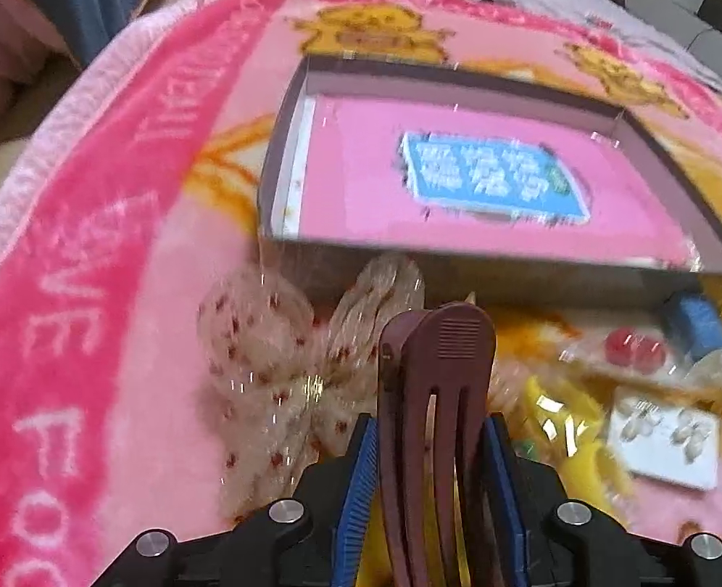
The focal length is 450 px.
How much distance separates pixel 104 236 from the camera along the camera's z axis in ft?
0.752

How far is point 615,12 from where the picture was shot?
97.3cm

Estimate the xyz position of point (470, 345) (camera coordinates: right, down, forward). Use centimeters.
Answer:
(2.7, 1.2, 10.6)

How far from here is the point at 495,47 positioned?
0.492 m

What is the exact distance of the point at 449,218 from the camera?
254 millimetres

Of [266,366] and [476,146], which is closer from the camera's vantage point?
[266,366]

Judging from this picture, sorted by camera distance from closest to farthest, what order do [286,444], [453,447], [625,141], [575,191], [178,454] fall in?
[453,447] → [286,444] → [178,454] → [575,191] → [625,141]

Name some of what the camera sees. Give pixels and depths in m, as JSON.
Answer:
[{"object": "sheer sequinned bow", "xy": [284, 368], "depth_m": 0.143}, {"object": "matt cardboard box", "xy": [501, 277], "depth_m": 0.195}, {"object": "hair clip", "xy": [444, 484], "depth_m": 0.098}]

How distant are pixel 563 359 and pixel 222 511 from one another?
0.149 meters

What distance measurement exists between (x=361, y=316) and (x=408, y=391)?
0.221 ft

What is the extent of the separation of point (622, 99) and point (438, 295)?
18.48 inches

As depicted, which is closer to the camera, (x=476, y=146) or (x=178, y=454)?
(x=178, y=454)

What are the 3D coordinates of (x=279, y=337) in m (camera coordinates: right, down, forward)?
(-0.026, 0.014, 0.142)

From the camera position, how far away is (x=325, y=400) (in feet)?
0.461

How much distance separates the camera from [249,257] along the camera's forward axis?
0.740ft

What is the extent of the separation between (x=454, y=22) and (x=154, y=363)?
0.585 meters

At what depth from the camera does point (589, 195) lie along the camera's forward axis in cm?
29.1

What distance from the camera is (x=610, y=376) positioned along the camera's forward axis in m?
0.168
